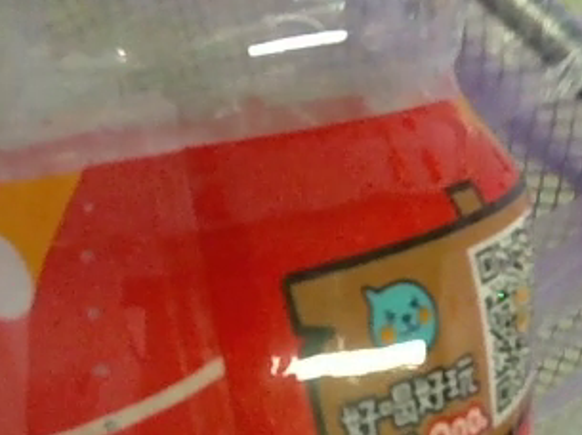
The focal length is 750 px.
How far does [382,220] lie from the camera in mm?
54

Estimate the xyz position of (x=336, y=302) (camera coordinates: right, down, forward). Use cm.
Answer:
(0.3, 0.6, 5.0)

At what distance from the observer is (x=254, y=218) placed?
0.05 m

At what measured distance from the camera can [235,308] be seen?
0.05 meters

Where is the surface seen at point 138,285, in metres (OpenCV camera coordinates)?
(-0.010, 0.004, 0.049)

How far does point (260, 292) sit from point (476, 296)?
1.7 centimetres

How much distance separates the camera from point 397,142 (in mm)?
59

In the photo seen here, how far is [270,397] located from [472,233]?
2.0cm

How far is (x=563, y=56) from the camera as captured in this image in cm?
13.8

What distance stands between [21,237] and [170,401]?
0.051ft

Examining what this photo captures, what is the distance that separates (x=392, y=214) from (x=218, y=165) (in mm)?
13

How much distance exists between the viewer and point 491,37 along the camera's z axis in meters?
0.14

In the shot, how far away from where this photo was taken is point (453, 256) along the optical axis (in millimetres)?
55

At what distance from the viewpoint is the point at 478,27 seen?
0.452 feet

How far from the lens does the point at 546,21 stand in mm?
138

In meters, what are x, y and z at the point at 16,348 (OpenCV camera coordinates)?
(-0.018, 0.009, 0.048)
